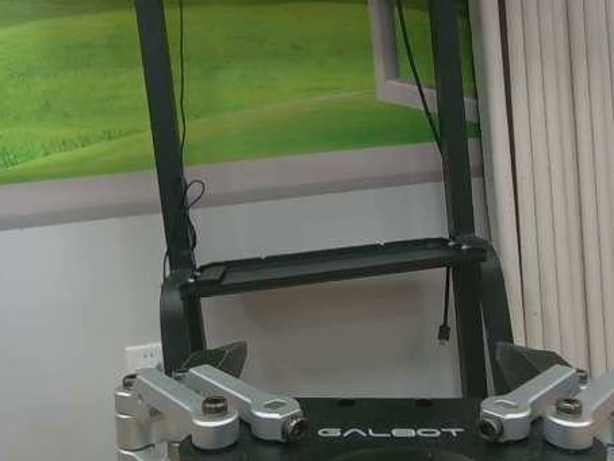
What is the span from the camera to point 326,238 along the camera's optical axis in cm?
109.4

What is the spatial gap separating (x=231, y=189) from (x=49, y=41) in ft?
1.409

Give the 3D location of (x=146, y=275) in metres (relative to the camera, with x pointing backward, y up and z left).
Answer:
(-1.064, -0.088, 0.313)

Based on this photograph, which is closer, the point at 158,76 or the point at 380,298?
the point at 158,76

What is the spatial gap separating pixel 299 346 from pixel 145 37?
0.654 m

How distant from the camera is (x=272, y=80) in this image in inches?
41.59

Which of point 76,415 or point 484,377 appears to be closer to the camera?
point 484,377

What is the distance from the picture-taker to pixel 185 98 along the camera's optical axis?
1.043 meters

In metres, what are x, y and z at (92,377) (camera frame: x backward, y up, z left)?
(-1.070, -0.291, 0.421)

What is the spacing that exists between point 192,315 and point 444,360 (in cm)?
56.4

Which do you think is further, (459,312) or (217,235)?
(217,235)

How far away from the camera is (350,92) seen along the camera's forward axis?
1073 millimetres

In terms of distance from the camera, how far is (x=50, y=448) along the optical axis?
1073 mm

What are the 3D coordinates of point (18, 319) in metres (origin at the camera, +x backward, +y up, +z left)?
(-1.048, -0.171, 0.551)

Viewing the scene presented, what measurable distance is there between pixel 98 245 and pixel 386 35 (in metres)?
0.708

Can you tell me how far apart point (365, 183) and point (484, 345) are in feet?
1.314

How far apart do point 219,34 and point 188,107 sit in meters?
0.154

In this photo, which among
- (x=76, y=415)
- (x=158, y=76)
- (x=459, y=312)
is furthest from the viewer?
(x=76, y=415)

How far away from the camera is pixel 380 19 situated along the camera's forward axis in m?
1.065

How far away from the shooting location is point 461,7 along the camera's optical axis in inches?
41.77

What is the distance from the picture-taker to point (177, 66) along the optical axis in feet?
3.382

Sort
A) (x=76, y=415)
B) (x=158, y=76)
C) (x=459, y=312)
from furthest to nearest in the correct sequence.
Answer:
(x=76, y=415) > (x=459, y=312) > (x=158, y=76)

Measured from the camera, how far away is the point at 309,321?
110.3 cm
